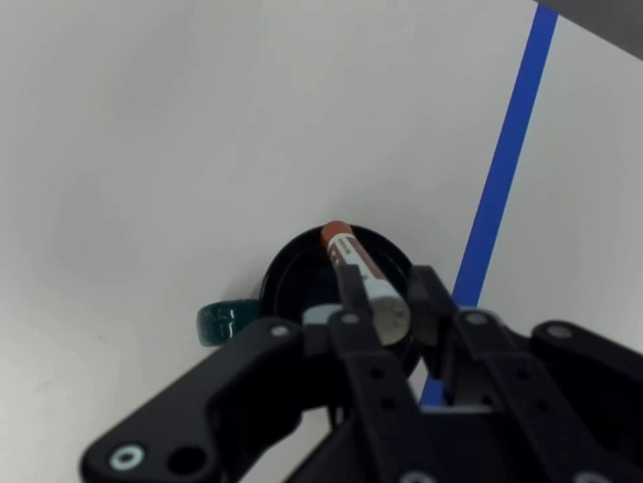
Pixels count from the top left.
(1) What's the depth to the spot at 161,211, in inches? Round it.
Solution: Somewhere near 14 in.
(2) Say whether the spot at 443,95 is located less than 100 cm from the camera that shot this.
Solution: yes
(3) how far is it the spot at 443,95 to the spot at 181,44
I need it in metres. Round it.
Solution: That's roughly 0.23 m.
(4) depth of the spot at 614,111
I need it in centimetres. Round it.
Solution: 49 cm, roughly.
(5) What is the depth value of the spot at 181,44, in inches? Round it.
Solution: Looks like 15 in.
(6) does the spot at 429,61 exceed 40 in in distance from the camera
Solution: no
